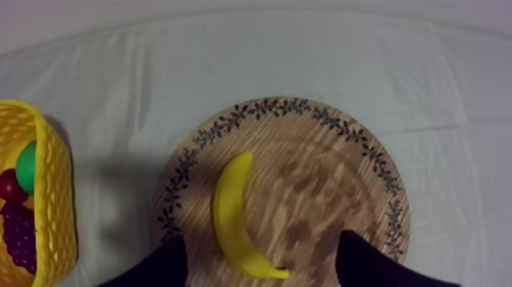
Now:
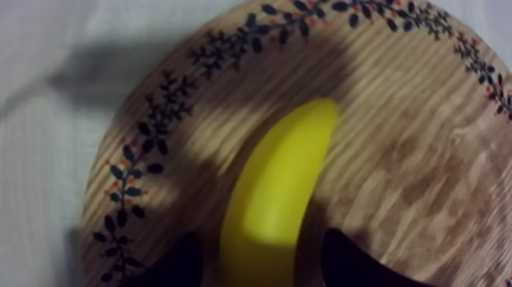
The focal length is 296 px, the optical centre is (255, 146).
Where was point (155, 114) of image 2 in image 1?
[182, 164]
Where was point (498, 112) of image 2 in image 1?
[346, 140]
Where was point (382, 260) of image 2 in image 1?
[291, 220]
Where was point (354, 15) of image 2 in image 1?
[258, 114]
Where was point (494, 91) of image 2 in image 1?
[341, 130]
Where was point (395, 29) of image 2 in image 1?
[278, 115]
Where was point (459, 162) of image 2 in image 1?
[325, 169]
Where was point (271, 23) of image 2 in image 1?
[223, 124]
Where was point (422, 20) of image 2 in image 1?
[292, 107]
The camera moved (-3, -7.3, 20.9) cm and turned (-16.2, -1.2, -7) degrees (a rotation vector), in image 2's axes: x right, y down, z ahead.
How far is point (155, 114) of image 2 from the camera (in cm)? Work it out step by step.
In image 1: (182, 164)
Lens distortion: small
Without the rotation = (182, 164) rotated by (16.2, 1.2, 7) degrees = (190, 71)
Disparity in y = 71 - 114 = -43 px
Pixels from centre = 71 - 146 = -75 px
Depth = (focal length · move down - pixels from centre · move ahead) / disparity = (296 · (-7.3) - (-75) · 20.9) / (-43) = (-2160.8 - (-1567.5)) / (-43) = -593.3 / (-43) = 13.8 cm
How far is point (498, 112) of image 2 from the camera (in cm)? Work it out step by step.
In image 1: (346, 140)
Lens distortion: too large to triangulate
Depth by eye ≈ 14.8 cm
